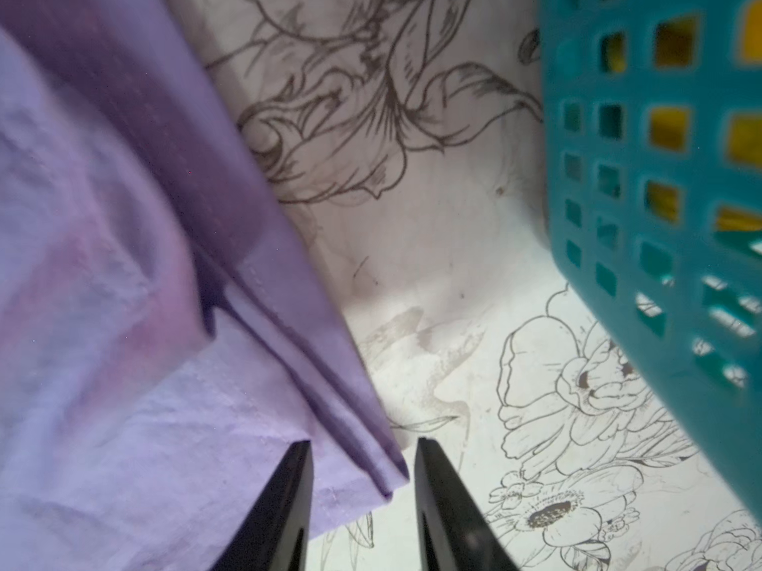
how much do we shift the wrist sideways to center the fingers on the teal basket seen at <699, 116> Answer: For the teal basket seen at <699, 116>: 4.4 centimetres right.
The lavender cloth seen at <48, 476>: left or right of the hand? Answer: For the lavender cloth seen at <48, 476>, it's left.
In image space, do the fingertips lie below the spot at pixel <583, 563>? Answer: No.
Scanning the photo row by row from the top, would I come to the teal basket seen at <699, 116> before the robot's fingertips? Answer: Yes.
